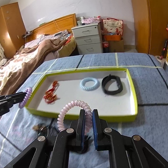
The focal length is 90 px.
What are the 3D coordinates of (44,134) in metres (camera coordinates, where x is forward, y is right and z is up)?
(0.175, -0.092, -0.114)

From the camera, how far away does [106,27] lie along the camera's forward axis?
132.8 centimetres

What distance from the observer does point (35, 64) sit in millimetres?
717

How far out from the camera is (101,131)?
0.234 ft

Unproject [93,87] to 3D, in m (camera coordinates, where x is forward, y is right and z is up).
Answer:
(0.248, 0.024, -0.010)

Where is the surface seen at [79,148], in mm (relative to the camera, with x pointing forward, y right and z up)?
(59, -4, -49)

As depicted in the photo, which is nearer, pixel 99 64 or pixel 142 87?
pixel 142 87

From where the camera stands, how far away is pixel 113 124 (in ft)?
0.548

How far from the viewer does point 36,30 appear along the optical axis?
66.95 inches

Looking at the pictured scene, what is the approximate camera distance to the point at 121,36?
1.360 metres

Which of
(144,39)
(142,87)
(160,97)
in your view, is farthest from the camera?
(144,39)

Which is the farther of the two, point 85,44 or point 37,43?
point 37,43

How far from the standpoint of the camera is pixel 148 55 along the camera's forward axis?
0.333 m

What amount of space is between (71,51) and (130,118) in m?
1.283

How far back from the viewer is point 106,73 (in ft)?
0.881

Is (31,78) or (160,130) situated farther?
(31,78)

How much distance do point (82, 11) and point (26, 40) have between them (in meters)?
1.587

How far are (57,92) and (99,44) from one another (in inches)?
48.56

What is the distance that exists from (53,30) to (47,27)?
0.171m

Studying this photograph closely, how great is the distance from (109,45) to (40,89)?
1.475 meters

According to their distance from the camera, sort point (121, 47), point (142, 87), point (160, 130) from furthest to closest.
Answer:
point (121, 47) > point (142, 87) > point (160, 130)

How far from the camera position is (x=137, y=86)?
0.224 meters

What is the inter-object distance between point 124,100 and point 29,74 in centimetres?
69.8
